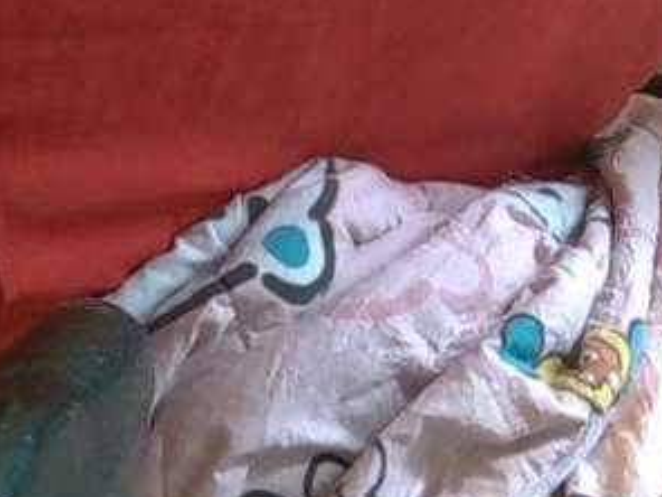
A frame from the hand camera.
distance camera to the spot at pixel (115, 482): 0.089 meters.
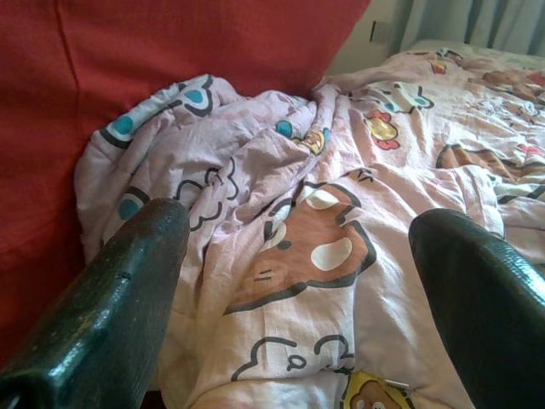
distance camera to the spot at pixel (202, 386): 0.284 meters.
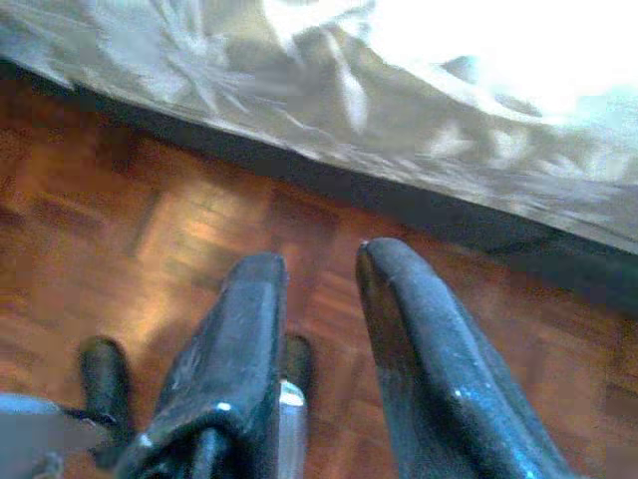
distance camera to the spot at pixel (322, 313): 0.683 meters.
